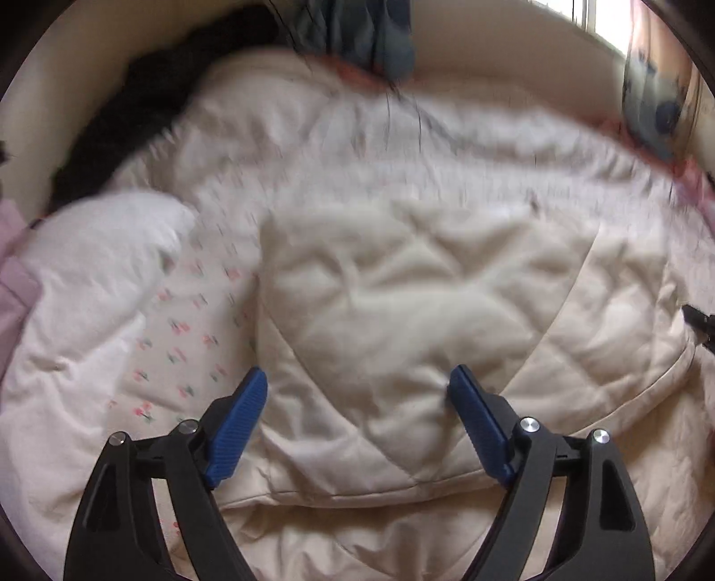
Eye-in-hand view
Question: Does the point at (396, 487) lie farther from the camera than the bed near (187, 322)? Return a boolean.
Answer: False

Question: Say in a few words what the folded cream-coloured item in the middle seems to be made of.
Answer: padded fabric

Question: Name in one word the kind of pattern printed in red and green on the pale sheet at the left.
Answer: floral

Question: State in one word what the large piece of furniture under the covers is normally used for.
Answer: sleeping

